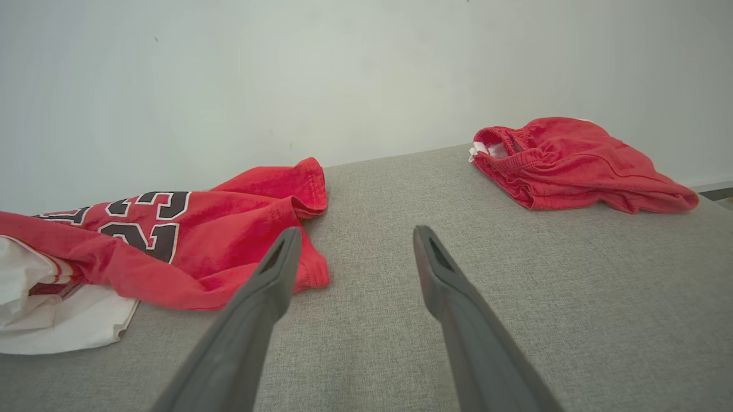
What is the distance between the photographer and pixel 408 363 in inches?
6.65

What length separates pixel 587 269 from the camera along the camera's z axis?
203 millimetres

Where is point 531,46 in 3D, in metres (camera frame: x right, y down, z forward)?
(0.313, -0.343, 0.518)

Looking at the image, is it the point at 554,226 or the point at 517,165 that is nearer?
the point at 554,226

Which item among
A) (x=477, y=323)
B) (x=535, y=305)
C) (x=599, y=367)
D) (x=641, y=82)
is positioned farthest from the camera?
(x=641, y=82)

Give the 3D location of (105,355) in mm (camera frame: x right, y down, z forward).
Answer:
(-200, 98, 205)

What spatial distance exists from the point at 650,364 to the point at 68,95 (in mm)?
936

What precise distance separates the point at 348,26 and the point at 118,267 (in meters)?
0.514

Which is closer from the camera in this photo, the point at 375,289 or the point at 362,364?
the point at 362,364

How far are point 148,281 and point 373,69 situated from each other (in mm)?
508

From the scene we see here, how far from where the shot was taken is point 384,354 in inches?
6.91

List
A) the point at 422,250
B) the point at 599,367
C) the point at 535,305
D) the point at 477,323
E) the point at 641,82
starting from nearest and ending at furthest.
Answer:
the point at 477,323 < the point at 422,250 < the point at 599,367 < the point at 535,305 < the point at 641,82

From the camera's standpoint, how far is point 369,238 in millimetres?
265

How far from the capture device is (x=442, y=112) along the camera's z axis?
58.0 cm

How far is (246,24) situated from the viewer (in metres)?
0.496

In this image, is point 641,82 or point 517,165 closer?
point 517,165

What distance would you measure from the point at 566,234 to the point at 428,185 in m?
0.149

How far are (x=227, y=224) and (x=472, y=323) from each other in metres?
0.232

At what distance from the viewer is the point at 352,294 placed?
21.6cm

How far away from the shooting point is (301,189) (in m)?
0.322

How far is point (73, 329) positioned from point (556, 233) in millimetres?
422

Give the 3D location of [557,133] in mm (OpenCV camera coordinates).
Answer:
(222, -108, 319)

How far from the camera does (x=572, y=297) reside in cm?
18.7
